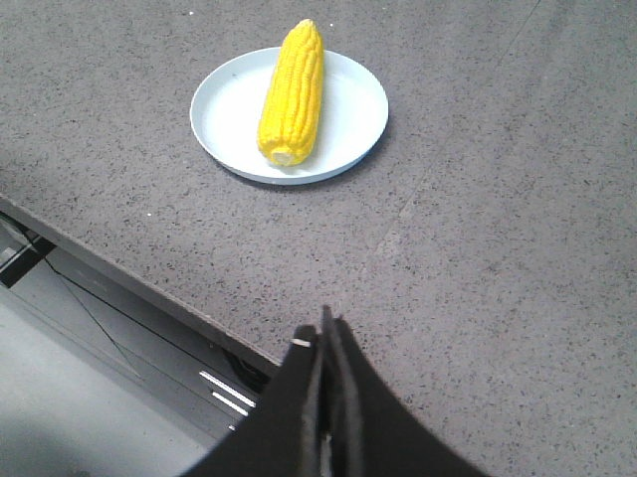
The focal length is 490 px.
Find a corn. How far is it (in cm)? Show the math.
Pixel: (289, 124)
Edges: (270, 87), (321, 97)
Size in pixels = √((321 − 270)² + (97 − 87)²) = 52 px
Real size ≈ 4.6 cm
Depth = focal length × real size ÷ size in pixels = 490 × 4.6 ÷ 52 = 43.3 cm
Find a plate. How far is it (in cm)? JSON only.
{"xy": [226, 104], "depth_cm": 48.0}
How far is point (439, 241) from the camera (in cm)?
38.9
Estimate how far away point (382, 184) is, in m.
0.426
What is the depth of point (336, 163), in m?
0.432
